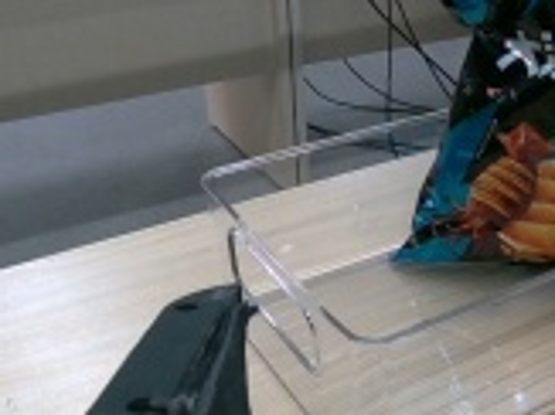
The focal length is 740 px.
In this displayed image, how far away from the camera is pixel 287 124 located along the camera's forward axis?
178.1 cm

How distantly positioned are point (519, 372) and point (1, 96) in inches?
53.29

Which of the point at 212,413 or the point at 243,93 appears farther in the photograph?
the point at 243,93

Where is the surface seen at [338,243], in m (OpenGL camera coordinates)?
(0.036, -0.021, -0.425)

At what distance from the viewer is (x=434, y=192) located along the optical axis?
38.0 cm

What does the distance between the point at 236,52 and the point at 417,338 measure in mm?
1463

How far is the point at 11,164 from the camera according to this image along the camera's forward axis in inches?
82.31

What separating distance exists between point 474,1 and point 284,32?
4.466 ft

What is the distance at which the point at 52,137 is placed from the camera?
223.1 centimetres

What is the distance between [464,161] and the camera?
36.2 cm

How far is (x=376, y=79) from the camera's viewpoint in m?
2.111

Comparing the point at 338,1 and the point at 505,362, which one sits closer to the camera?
the point at 505,362

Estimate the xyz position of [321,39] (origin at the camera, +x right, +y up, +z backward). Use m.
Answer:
(0.104, 0.373, -1.702)

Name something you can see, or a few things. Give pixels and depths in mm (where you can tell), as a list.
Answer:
- clear tray (362,301)
- crisp bag (549,83): 329 mm

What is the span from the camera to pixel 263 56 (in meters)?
1.687

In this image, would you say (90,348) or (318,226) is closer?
(90,348)

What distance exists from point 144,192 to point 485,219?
5.244ft

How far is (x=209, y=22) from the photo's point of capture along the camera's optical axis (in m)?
1.600
